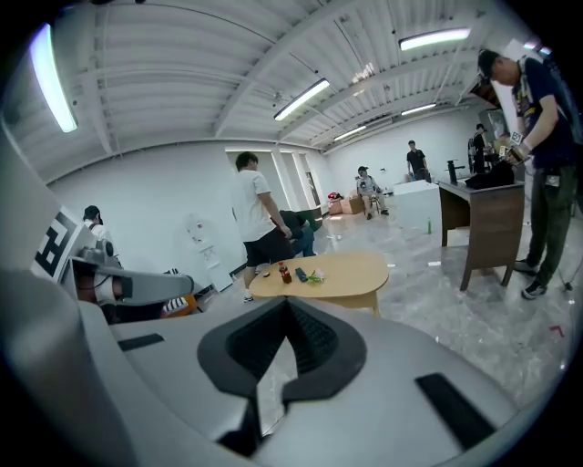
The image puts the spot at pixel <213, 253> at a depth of 2.0 m.
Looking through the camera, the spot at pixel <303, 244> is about 1.9 m away.
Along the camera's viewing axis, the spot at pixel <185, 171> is 2.0 m out.
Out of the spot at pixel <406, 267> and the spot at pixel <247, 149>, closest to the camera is the spot at pixel <406, 267>.
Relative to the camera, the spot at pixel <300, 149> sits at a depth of 4.6 m.
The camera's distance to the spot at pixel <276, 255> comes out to 1.3 m.
